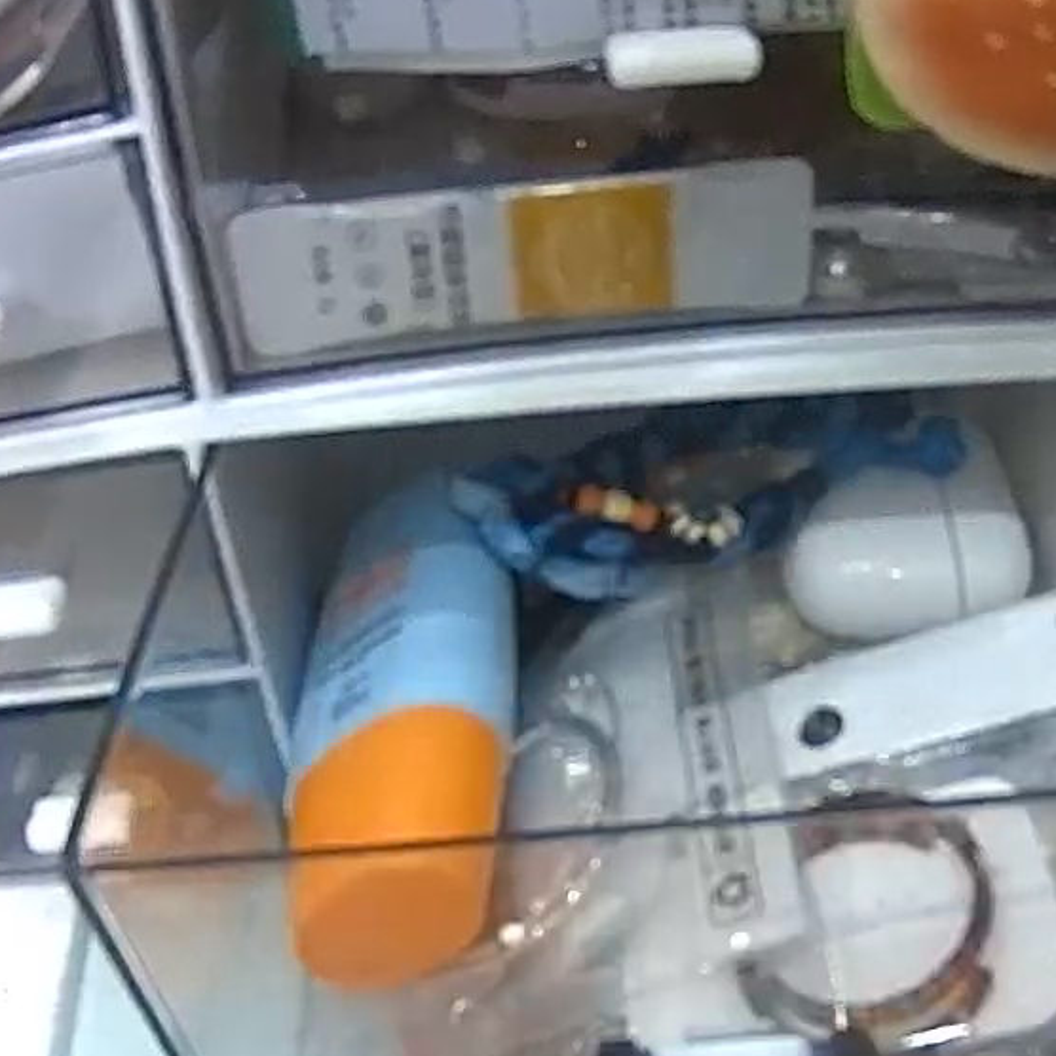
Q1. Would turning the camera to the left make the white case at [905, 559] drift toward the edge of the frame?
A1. yes

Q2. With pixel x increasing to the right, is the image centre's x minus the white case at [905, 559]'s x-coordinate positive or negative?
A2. negative

